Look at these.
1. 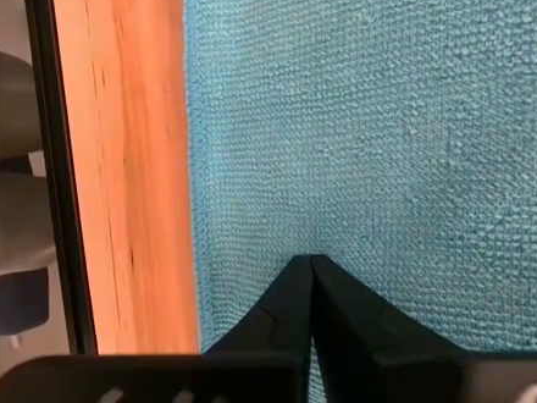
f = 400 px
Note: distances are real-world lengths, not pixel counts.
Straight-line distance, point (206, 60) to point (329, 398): 3.8 in.
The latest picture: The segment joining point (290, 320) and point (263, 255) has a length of 1.9 in.
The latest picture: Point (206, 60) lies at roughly 4.7 in from the camera.
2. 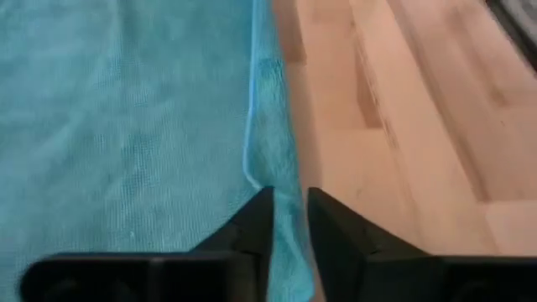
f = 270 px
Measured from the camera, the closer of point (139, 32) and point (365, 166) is point (365, 166).
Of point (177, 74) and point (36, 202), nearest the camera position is point (36, 202).
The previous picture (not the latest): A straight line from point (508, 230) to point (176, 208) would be 3.7 in long.
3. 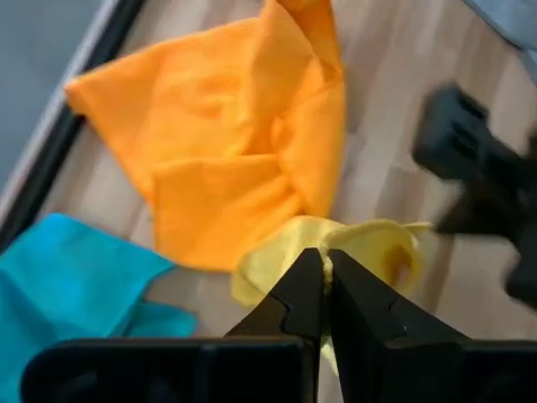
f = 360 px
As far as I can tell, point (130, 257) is 14.0 in from the camera.
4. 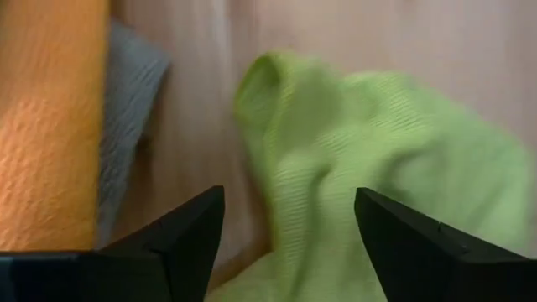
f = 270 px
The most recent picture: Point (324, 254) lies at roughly 4.8 in from the camera.
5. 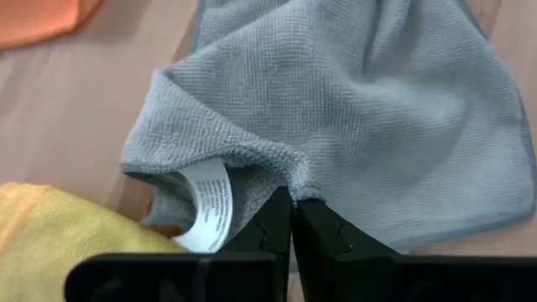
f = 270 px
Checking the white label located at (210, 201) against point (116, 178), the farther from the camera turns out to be point (116, 178).
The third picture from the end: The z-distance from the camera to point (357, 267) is 3.5 in.
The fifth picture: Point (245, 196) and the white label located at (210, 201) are 0.7 in apart.
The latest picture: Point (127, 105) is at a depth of 5.7 in.
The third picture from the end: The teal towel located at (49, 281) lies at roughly 13.0 in from the camera.
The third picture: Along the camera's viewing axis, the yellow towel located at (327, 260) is 3.7 in out.
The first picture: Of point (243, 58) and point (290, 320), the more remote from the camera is point (243, 58).
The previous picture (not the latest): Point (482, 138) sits 5.9 in from the camera.
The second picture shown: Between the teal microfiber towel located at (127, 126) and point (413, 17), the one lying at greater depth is point (413, 17).
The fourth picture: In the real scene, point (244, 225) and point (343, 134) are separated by 2.6 in, point to point.
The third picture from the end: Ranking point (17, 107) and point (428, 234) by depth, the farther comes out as point (17, 107).
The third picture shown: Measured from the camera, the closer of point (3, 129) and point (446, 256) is point (446, 256).
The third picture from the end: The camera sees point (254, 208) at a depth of 14.3 in.
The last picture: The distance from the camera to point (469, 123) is 6.7 in.
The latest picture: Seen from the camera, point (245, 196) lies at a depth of 5.1 in.
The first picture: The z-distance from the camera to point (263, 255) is 4.5 in.
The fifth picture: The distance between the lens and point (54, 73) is 5.6 in.
